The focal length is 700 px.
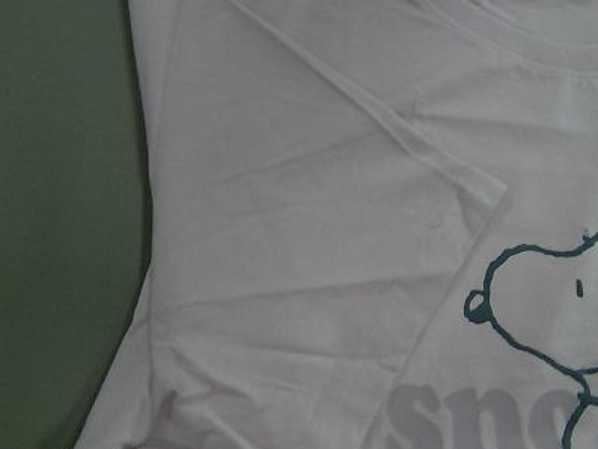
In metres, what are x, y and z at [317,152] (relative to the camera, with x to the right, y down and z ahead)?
(0.008, -0.033, 0.326)

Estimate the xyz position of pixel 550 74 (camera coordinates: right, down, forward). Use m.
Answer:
(0.130, -0.077, 0.376)

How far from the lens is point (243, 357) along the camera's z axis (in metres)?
0.287

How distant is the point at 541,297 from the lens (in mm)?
333

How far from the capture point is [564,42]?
15.19 inches

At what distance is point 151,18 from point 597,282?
24.5 cm

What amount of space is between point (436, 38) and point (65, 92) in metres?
0.184

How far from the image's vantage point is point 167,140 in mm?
309

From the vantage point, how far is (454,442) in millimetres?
299

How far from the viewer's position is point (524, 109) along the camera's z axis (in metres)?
0.365

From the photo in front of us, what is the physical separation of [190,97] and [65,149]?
6.0 centimetres

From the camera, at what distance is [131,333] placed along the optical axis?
279 millimetres

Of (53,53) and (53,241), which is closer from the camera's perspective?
(53,241)

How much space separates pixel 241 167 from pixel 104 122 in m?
0.063

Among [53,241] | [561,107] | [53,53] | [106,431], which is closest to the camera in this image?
[106,431]

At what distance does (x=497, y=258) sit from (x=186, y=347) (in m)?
0.153

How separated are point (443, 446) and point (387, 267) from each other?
0.266 ft

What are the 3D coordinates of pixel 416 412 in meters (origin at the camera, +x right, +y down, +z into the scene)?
(0.051, 0.081, 0.299)

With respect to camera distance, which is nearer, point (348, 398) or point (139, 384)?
point (139, 384)

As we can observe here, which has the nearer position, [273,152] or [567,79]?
[273,152]

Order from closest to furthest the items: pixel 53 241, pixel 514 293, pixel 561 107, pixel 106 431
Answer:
pixel 106 431 → pixel 53 241 → pixel 514 293 → pixel 561 107

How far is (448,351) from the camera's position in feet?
1.025

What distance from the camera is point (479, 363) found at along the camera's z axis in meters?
0.315
